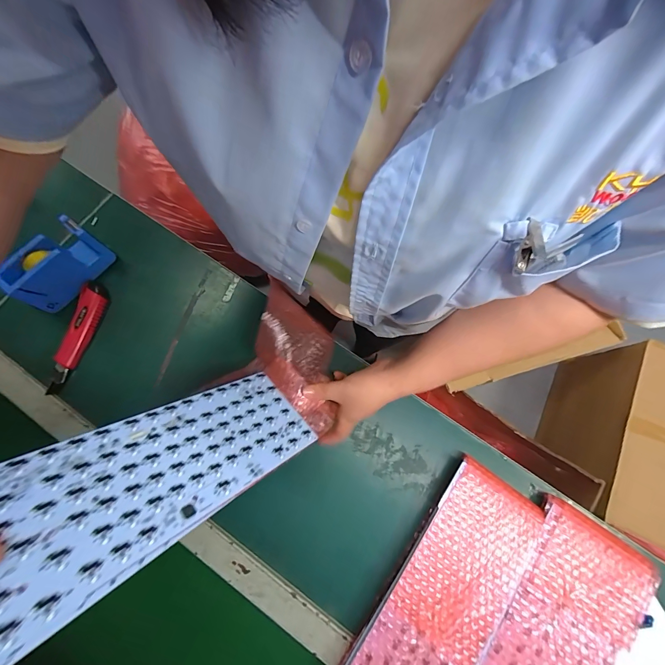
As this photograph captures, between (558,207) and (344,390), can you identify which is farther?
(344,390)

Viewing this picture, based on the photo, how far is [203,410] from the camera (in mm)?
358

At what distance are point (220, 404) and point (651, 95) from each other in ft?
1.305

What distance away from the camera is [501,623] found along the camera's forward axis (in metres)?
0.384

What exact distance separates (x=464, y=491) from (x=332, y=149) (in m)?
0.427

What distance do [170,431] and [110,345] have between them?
0.309 metres

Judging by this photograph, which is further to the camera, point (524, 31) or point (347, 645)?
point (347, 645)

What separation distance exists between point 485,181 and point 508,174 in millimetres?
10

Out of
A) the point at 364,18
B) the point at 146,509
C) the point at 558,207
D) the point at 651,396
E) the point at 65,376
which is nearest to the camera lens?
the point at 364,18

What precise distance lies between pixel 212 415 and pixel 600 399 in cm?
112.8

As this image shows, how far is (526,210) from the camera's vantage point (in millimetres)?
169

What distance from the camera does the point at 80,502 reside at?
24.9 cm

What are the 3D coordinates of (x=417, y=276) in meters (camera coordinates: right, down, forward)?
(0.061, -0.040, 0.228)

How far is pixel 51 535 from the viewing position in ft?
0.747

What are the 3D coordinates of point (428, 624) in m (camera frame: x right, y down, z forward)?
(0.114, 0.347, 0.380)

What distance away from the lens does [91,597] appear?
0.216 m

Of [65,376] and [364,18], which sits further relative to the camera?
[65,376]

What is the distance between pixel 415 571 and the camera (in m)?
0.393

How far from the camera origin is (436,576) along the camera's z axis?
1.285 feet

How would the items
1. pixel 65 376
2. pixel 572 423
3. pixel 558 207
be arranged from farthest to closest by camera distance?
pixel 572 423, pixel 65 376, pixel 558 207

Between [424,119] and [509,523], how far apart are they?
0.472 metres

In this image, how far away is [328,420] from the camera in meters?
0.417

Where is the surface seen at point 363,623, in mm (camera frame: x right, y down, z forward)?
(39, 365, 401)
